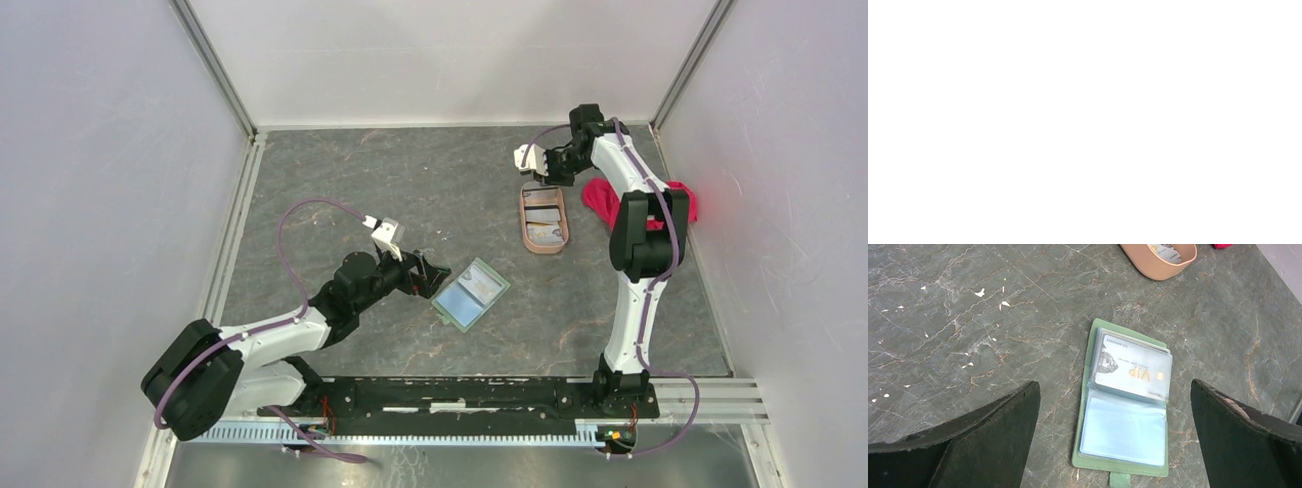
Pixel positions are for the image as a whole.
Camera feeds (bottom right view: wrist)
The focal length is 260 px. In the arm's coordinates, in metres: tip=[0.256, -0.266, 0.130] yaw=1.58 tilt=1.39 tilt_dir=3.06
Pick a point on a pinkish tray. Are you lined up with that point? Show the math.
Pinkish tray: pixel (1153, 267)
Spot straight below the gripper: (1061, 428)
Offset right in the picture ≈ 0.097 m
Offset up in the picture ≈ 0.214 m
Picture right, in the arm's axes = (cos(yaw), sin(yaw)) = (cos(1.58), sin(1.58)) = (-0.009, 1.000)
Picture up, in the arm's axes = (-sin(yaw), cos(yaw)) = (-1.000, -0.009)
Move = offset right × picture right + offset up × picture up = 0.097 × (-0.009, 1.000) + 0.214 × (-1.000, -0.009) = (-0.215, 0.095) m
Target = tip + move = (0.256, -0.266) + (-0.215, 0.095) = (0.041, -0.171) m
Distance to move = √((-0.215)² + 0.095²) = 0.235 m
Lined up (within 0.02 m)? 0.235 ≥ 0.02, so no
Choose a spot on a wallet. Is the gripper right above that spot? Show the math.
Wallet: pixel (1124, 440)
Spot straight below the gripper: (1061, 428)
Offset right in the picture ≈ 0.062 m
Offset up in the picture ≈ -0.009 m
Picture right, in the arm's axes = (cos(yaw), sin(yaw)) = (cos(1.58), sin(1.58)) = (-0.009, 1.000)
Picture up, in the arm's axes = (-sin(yaw), cos(yaw)) = (-1.000, -0.009)
Move = offset right × picture right + offset up × picture up = 0.062 × (-0.009, 1.000) + (-0.009) × (-1.000, -0.009) = (0.008, 0.062) m
Target = tip + move = (0.256, -0.266) + (0.008, 0.062) = (0.264, -0.204) m
Distance to move = √(0.008² + 0.062²) = 0.063 m
Lined up (within 0.02 m)? 0.063 ≥ 0.02, so no
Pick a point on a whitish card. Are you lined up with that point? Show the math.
Whitish card: pixel (1132, 372)
Spot straight below the gripper: (1061, 428)
Offset right in the picture ≈ 0.068 m
Offset up in the picture ≈ 0.061 m
Picture right, in the arm's axes = (cos(yaw), sin(yaw)) = (cos(1.58), sin(1.58)) = (-0.009, 1.000)
Picture up, in the arm's axes = (-sin(yaw), cos(yaw)) = (-1.000, -0.009)
Move = offset right × picture right + offset up × picture up = 0.068 × (-0.009, 1.000) + 0.061 × (-1.000, -0.009) = (-0.062, 0.067) m
Target = tip + move = (0.256, -0.266) + (-0.062, 0.067) = (0.194, -0.199) m
Distance to move = √((-0.062)² + 0.067²) = 0.091 m
Lined up (within 0.02 m)? 0.091 ≥ 0.02, so no
